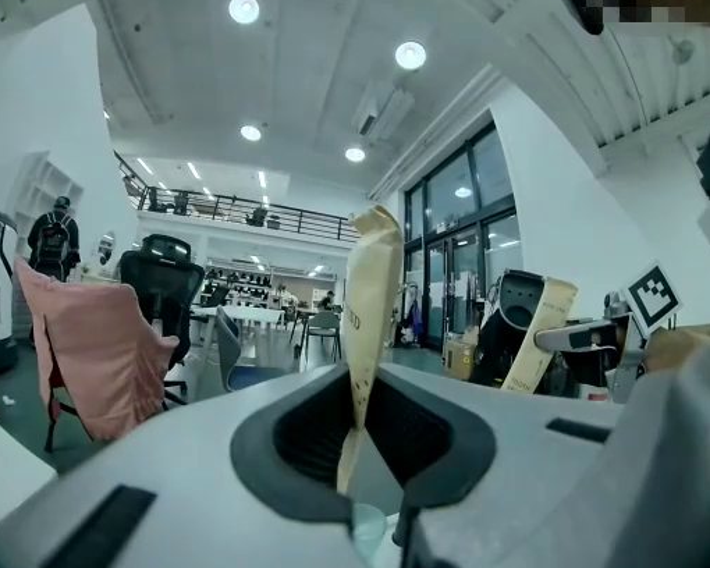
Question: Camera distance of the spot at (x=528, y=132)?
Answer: approximately 80.9 in

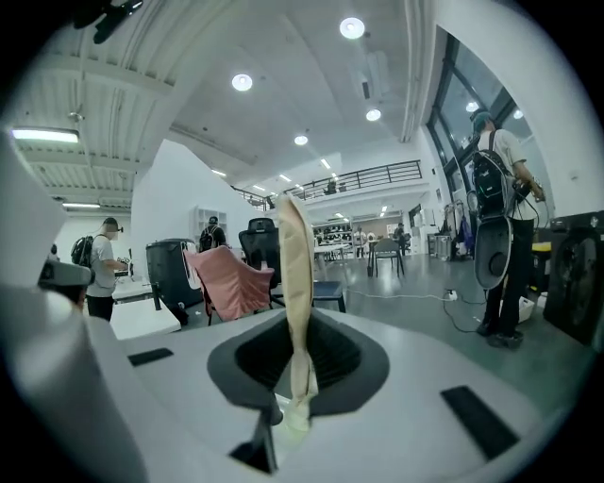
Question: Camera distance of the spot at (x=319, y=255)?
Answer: approximately 59.8 in

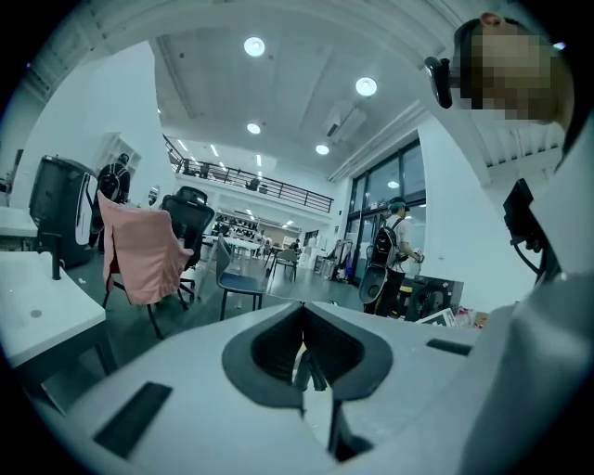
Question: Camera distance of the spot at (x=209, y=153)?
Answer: approximately 219.3 in

